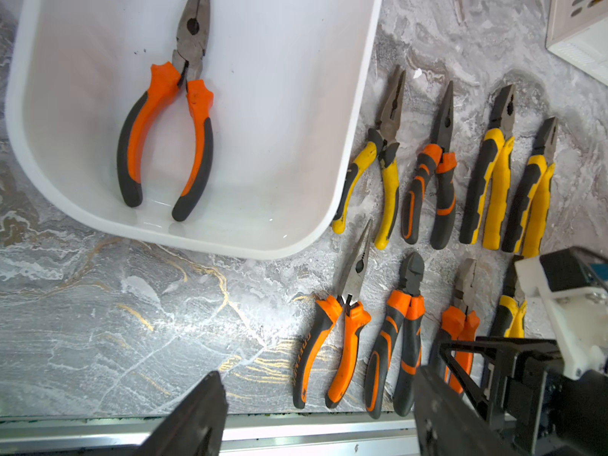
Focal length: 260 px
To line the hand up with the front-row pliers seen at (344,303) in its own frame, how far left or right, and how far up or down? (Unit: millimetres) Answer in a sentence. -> The alignment correction needed for the front-row pliers seen at (344,303) in gripper coordinates is 23 millimetres to the right and 69 millimetres down.
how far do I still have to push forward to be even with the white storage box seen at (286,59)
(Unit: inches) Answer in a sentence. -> Depth-wise, along the approach, the white storage box seen at (286,59) lies in front of the fingers by 7.3 inches.
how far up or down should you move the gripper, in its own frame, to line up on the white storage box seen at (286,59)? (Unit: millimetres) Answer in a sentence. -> The up/down move of the end effector in its own frame that lines it up with the white storage box seen at (286,59) is 113 millimetres up.
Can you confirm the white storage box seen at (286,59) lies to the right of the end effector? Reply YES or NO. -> NO
